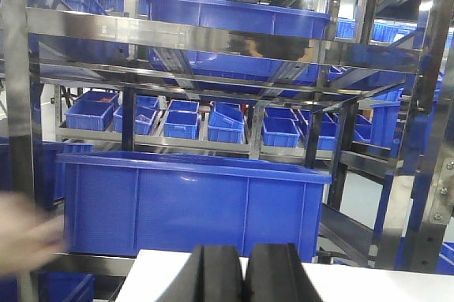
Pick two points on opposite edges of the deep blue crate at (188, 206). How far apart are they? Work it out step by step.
True size ≈ 43.3 cm
Endpoints: (66, 200), (320, 213)
Size in pixels = √((320 - 66)² + (213 - 200)²) = 254 px
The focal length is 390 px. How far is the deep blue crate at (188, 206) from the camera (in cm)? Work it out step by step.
Depth = focal length · true size / size in pixels = 390 · 43.3 / 254 = 66.5 cm
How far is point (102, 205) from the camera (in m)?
0.660
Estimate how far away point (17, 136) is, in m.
0.625
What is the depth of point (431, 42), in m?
0.614
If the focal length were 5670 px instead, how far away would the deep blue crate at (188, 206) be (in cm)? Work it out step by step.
Depth = focal length · true size / size in pixels = 5670 · 43.3 / 254 = 966.6 cm
